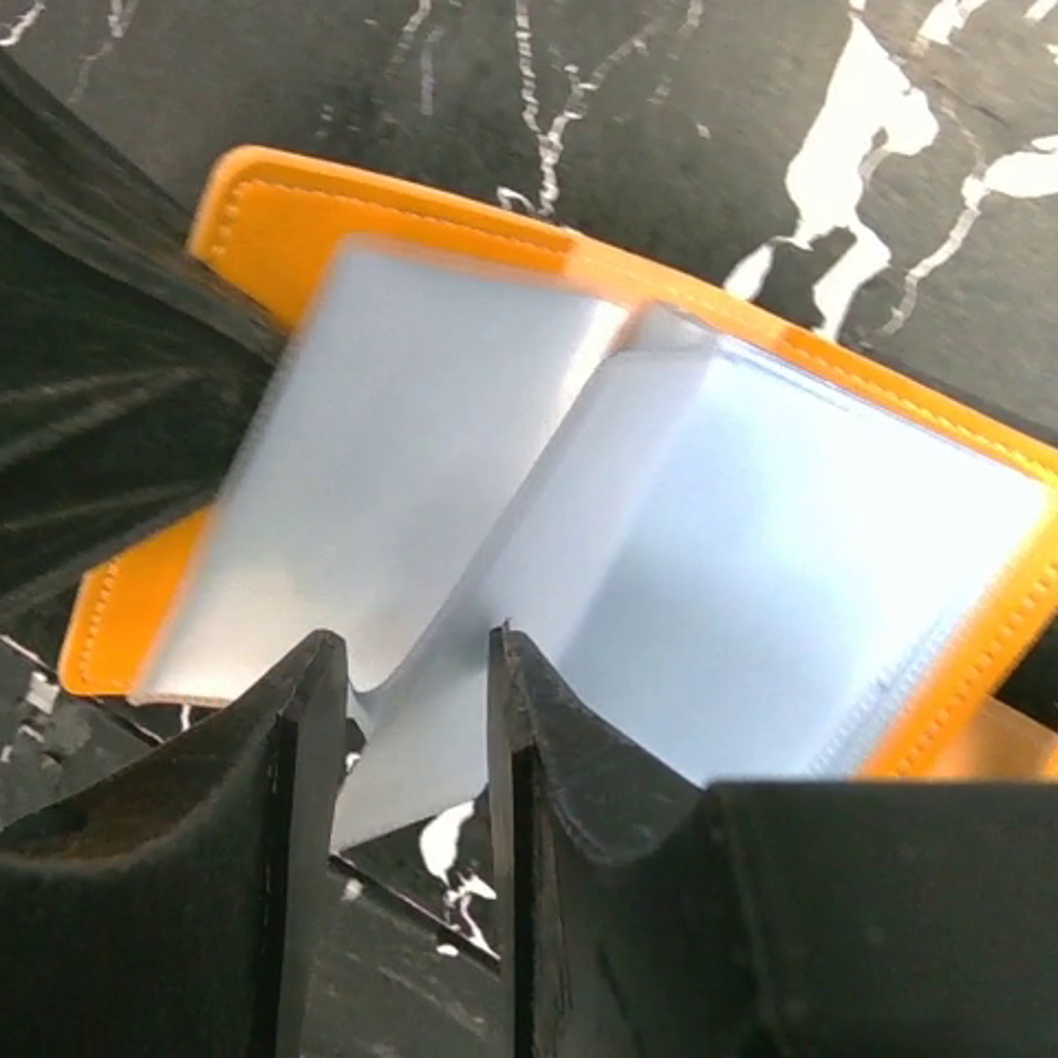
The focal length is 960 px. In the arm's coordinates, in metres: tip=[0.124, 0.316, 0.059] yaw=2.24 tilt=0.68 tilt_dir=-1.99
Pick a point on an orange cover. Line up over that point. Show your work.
Orange cover: at (285, 203)
Where the gripper would land: (467, 596)
Error right in the picture ≈ -0.009 m
Error up in the picture ≈ 0.066 m
Picture right, in the arm's axes = (cos(yaw), sin(yaw)) = (cos(2.24), sin(2.24)) = (-0.620, 0.784)
Picture up, in the arm's axes = (-sin(yaw), cos(yaw)) = (-0.784, -0.620)
Move = error right * picture right + error up * picture up = -0.009 * (-0.620, 0.784) + 0.066 * (-0.784, -0.620) = (-0.046, -0.048) m
New position = tip + move = (0.124, 0.316) + (-0.046, -0.048) = (0.078, 0.268) m
Distance to move = sqrt((-0.046)^2 + (-0.048)^2) = 0.066 m
Lined up before moving (within 0.02 m)? 0.066 >= 0.02, so no
